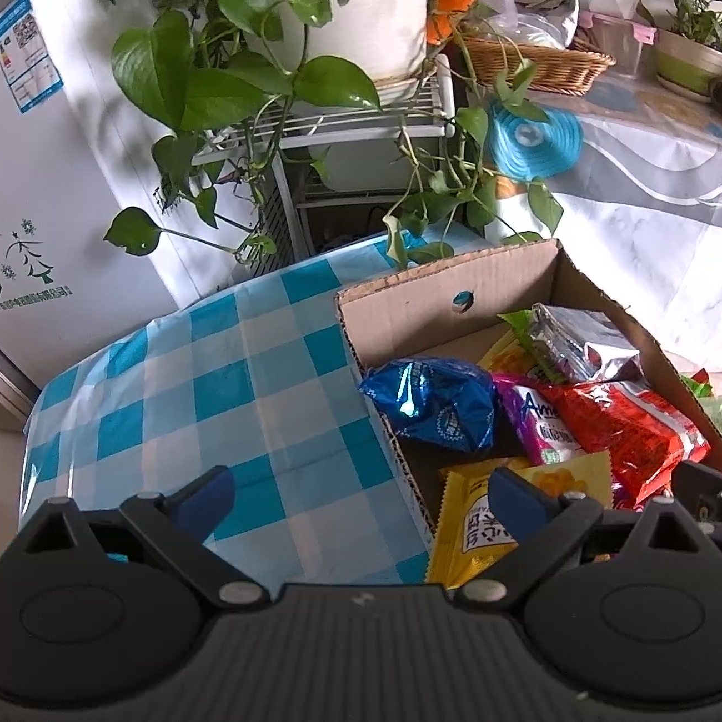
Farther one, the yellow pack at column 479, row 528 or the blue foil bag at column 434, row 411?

The blue foil bag

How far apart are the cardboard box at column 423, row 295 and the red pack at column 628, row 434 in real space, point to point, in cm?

About 16.5 cm

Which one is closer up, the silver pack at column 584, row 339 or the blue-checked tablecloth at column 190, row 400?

The silver pack

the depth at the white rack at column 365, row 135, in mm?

About 293 mm

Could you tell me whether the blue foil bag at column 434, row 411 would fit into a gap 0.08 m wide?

Yep

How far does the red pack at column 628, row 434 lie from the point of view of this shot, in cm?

About 18.9 cm

